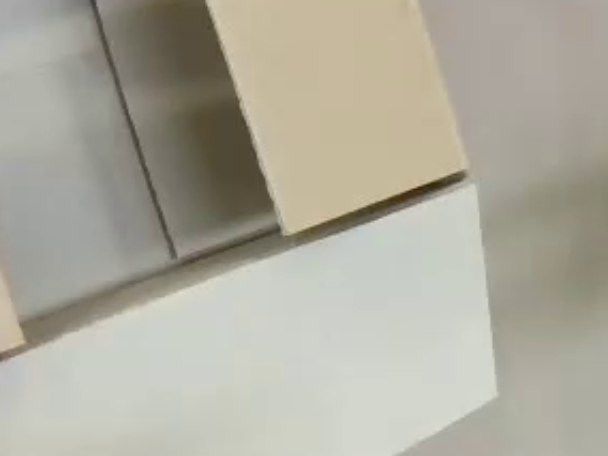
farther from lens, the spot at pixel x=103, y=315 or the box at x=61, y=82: the box at x=61, y=82
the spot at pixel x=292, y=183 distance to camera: 310 millimeters
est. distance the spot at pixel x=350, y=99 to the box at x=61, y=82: 156 millimeters
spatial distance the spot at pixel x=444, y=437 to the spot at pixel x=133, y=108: 282 millimeters
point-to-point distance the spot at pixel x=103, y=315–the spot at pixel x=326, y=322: 96 millimeters
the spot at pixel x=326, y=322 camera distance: 335 millimeters
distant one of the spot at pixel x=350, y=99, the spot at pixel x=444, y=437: the spot at pixel x=444, y=437
